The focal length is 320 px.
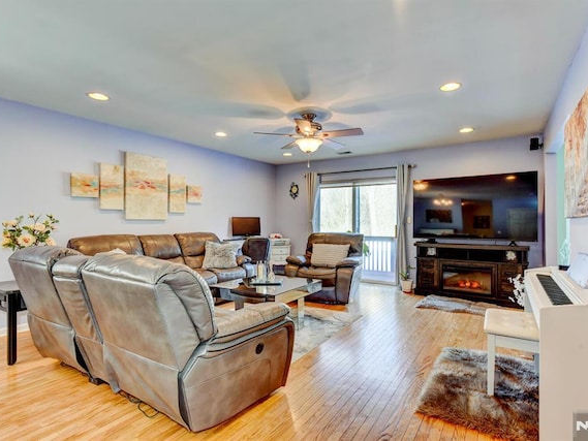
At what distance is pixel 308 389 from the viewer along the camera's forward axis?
2375mm

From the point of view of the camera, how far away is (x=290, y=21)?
2075 mm

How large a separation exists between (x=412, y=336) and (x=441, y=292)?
206 centimetres

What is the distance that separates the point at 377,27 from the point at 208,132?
3.27 m

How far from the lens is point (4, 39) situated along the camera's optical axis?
2374 mm

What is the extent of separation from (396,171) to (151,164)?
425cm

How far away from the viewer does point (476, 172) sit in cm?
520

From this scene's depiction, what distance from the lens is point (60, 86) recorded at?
319cm

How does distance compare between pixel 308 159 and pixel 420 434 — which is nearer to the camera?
pixel 420 434

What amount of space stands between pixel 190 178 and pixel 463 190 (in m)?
4.59

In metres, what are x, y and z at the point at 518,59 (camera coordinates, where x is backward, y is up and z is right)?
(-2.50, 1.30, 1.81)

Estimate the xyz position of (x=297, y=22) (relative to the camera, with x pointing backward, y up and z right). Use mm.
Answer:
(-2083, 1292, 23)

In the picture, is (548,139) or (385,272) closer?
(548,139)

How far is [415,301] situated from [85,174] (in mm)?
5001

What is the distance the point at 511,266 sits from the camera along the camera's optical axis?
4.51 m

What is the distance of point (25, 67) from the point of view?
2.81m

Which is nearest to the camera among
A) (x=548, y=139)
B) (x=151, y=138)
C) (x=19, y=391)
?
(x=19, y=391)

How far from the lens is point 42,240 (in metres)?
3.20

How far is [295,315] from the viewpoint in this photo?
13.6ft

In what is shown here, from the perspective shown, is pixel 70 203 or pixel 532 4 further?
pixel 70 203

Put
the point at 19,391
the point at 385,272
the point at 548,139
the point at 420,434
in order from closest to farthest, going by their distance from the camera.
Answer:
the point at 420,434
the point at 19,391
the point at 548,139
the point at 385,272

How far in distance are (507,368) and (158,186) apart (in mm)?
4925

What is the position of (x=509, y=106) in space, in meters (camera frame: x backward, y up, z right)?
(-3.52, 1.29, 2.46)
